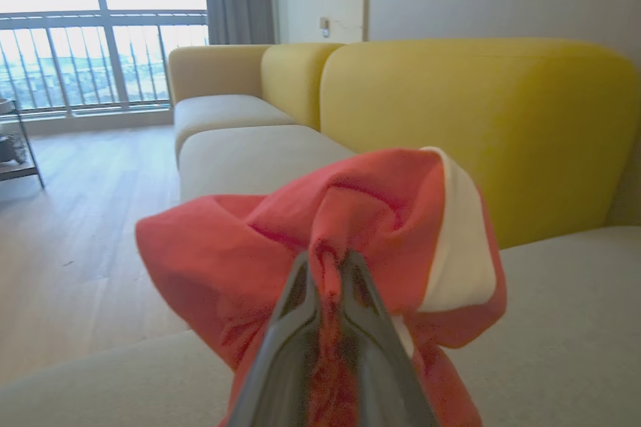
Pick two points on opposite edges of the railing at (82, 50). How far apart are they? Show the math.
Real span ≈ 85.0 cm
Edge pixels: (81, 11), (84, 109)
Span in pixels = √((84 − 81)² + (109 − 11)²) = 98 px
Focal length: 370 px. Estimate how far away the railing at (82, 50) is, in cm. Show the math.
Depth = focal length × real span / span in pixels = 370 × 85.0 / 98 = 320.9 cm
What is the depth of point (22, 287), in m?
1.18
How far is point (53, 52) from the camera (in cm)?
318.9
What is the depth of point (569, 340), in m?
0.38
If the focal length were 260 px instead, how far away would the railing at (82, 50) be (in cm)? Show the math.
Depth = focal length × real span / span in pixels = 260 × 85.0 / 98 = 225.5 cm
